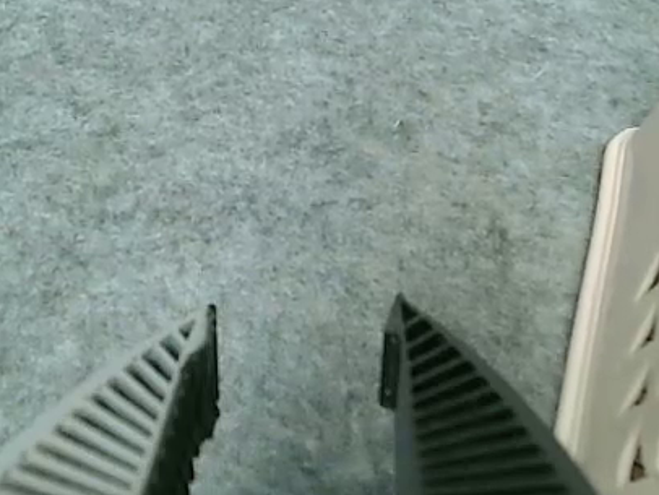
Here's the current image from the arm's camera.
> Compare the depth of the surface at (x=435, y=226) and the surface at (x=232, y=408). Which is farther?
surface at (x=435, y=226)
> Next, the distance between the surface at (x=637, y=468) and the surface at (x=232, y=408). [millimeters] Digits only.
86
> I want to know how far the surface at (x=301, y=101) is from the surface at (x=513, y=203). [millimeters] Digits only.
67
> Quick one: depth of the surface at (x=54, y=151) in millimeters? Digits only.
188
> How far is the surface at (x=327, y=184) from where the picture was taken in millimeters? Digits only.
203
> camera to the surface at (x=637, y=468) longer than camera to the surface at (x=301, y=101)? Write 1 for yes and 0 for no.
0
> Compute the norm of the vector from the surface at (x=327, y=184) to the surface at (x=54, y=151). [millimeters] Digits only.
74
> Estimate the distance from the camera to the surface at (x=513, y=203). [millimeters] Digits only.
214
